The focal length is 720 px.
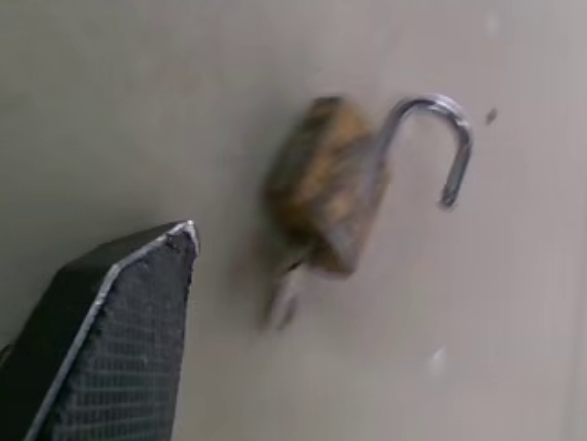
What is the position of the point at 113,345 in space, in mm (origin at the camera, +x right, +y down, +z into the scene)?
(-18, 12, 73)

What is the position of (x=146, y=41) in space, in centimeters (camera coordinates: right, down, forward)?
(-2.2, -2.7, 10.8)

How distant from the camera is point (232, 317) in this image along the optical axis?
4.67 inches

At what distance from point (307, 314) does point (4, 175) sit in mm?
63

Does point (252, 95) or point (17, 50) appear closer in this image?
point (17, 50)

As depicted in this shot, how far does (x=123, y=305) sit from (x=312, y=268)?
63 millimetres

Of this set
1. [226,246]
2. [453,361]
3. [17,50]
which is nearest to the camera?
[17,50]

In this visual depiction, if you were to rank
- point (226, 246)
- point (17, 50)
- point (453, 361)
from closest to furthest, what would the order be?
1. point (17, 50)
2. point (226, 246)
3. point (453, 361)

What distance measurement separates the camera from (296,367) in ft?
0.431

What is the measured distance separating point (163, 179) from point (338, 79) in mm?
52

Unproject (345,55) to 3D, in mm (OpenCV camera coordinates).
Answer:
(11, -34, 148)

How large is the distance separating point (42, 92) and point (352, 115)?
0.188 feet

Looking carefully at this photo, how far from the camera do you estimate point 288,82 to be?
0.442 ft

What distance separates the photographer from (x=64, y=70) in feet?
0.317

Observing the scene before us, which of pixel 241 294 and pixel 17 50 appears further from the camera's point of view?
pixel 241 294

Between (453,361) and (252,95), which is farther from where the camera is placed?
(453,361)

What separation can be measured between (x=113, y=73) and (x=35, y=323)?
0.045 meters

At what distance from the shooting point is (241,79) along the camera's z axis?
0.409 ft

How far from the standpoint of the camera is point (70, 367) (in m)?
0.066

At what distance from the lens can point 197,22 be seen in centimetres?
11.7

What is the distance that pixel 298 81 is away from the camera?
137 mm

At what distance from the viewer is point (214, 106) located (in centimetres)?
11.9
